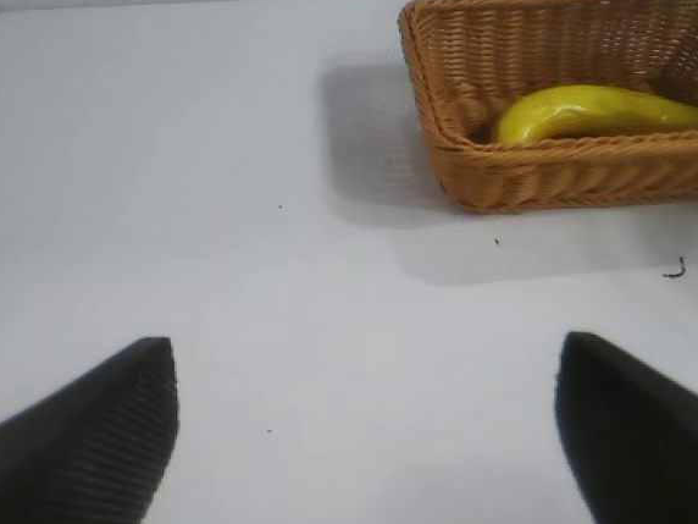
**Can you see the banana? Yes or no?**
Yes.

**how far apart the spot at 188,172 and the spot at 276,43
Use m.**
0.172

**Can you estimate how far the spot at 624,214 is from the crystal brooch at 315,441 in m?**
Not in view.

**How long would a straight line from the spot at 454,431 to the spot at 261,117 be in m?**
0.284

